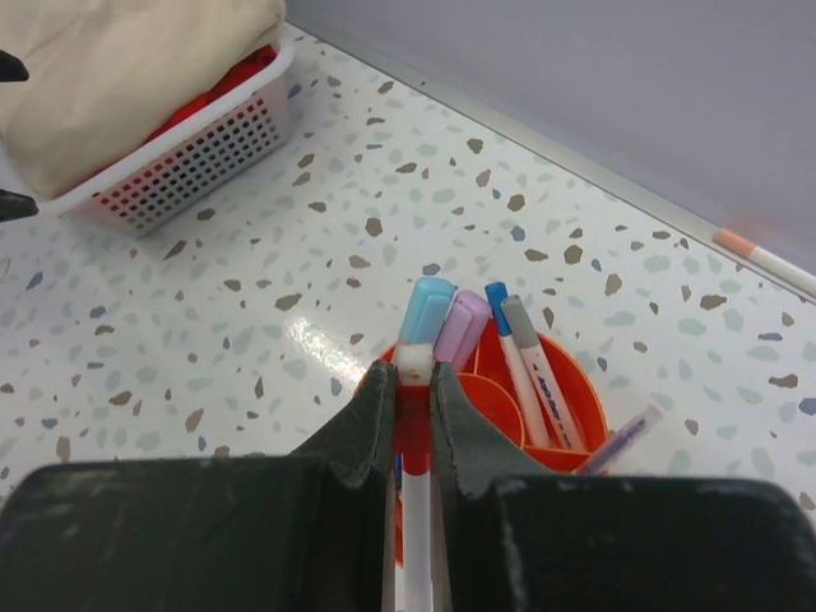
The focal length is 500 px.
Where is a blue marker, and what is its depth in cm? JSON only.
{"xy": [427, 310], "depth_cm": 28.2}
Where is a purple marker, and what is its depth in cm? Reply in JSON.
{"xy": [459, 325], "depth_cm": 28.4}
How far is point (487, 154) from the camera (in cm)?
47.4
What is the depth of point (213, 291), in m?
0.456
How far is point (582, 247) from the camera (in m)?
0.421
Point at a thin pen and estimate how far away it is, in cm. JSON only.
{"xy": [765, 259], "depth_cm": 40.2}
